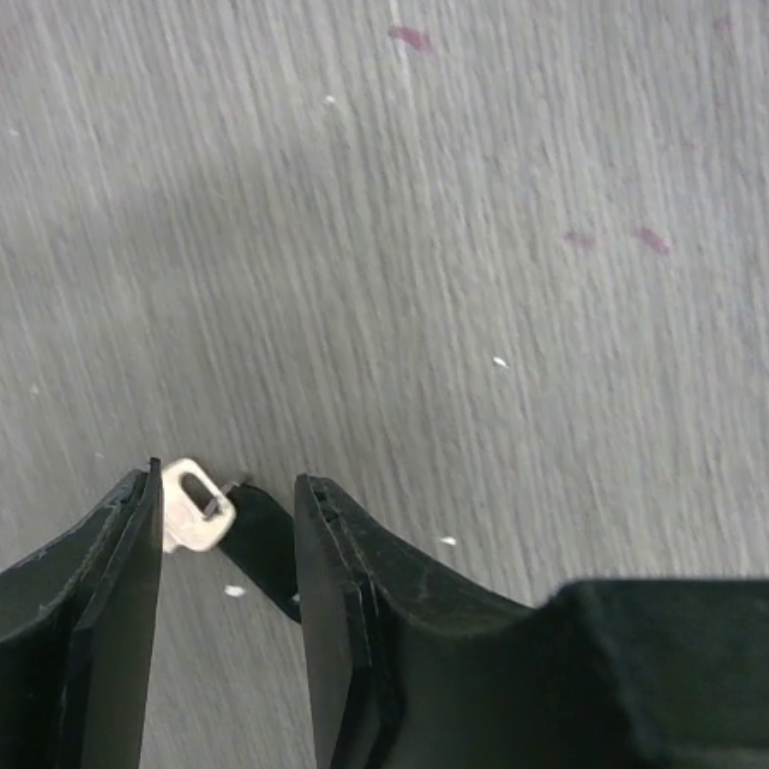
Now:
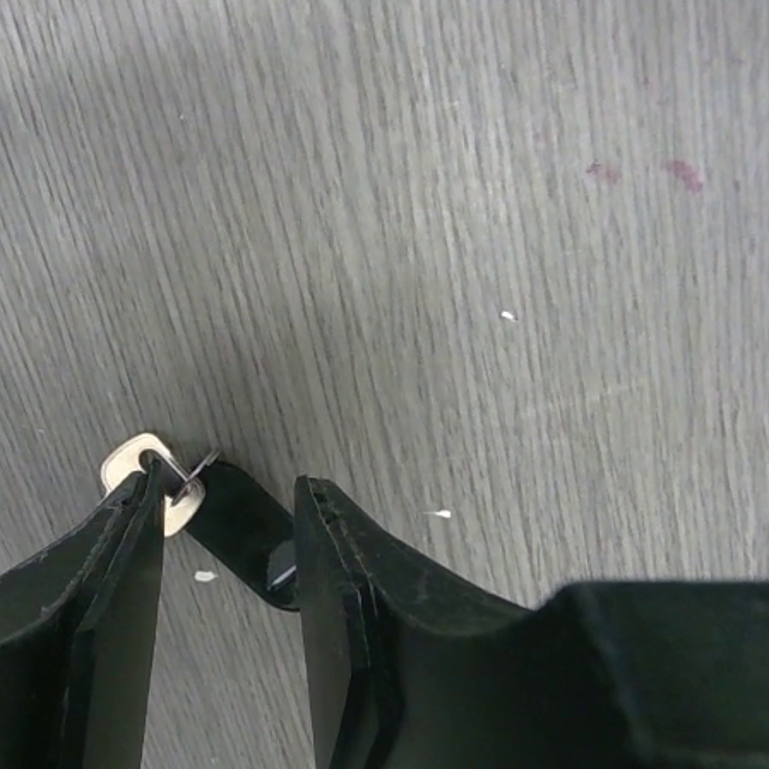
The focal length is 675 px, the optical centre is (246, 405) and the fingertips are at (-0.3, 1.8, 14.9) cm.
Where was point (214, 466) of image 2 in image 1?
[242, 488]
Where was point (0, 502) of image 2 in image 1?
[62, 516]
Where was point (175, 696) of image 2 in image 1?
[206, 705]
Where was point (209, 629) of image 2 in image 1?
[238, 641]
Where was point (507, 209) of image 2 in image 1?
[495, 270]
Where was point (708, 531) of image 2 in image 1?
[702, 566]
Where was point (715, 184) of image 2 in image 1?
[680, 248]
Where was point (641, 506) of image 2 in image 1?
[634, 539]
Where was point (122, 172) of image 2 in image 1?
[173, 240]
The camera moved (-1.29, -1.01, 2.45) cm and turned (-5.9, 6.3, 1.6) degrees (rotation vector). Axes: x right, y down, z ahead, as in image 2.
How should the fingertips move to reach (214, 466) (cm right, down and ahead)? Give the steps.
Match in image 1: (242, 488)
Lens distortion: small
With the camera's turn undone = (242, 488) rotated by (5.9, -6.3, -1.6) degrees = (169, 419)
Disparity in y = 419 - 466 = -47 px
Pixels from centre = 419 - 405 = 14 px
Depth = (focal length * move down - pixels from centre * move ahead) / disparity = (675 * (-1.01) - 14 * 2.45) / (-47) = (-681.75 - 34.3) / (-47) = -716.05 / (-47) = 15.2 cm
Right of the camera = (x - centre x) * depth / focal length = (214 - 246) * 15.2 / 675 = -0.7 cm
Down from the camera = (y - centre y) * depth / focal length = (466 - 405) * 15.2 / 675 = 1.4 cm
Offset = (right, down, depth) - fingertips = (-0.7, 1.4, 15.2) - (-0.3, 1.8, 14.9) = (-0.4, -0.4, 0.3) cm
Between the fingers? maybe
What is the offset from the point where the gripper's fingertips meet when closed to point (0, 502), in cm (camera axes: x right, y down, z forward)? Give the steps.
Match in image 1: (62, 516)
Lens distortion: small
With the camera's turn undone = (62, 516) rotated by (5.9, -6.3, -1.6) degrees = (-15, 454)
Disparity in y = 454 - 502 = -48 px
Pixels from centre = 454 - 405 = 49 px
Depth = (focal length * move down - pixels from centre * move ahead) / disparity = (675 * (-1.01) - 49 * 2.45) / (-48) = (-681.75 - 120.05) / (-48) = -801.8 / (-48) = 16.7 cm
Right of the camera = (x - centre x) * depth / focal length = (0 - 246) * 16.7 / 675 = -6.1 cm
Down from the camera = (y - centre y) * depth / focal length = (502 - 405) * 16.7 / 675 = 2.4 cm
Offset = (right, down, depth) - fingertips = (-6.1, 2.4, 16.7) - (-0.3, 1.8, 14.9) = (-5.8, 0.6, 1.8) cm
Between the fingers? no
